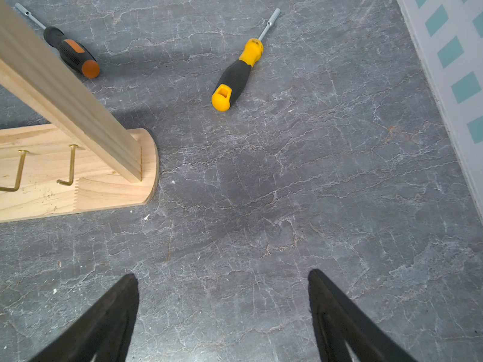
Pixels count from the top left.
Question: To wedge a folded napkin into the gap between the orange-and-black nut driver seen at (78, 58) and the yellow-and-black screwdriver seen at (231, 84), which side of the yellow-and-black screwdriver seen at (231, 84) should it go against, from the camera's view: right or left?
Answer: Left.

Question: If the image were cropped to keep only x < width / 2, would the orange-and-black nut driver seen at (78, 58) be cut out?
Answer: No.

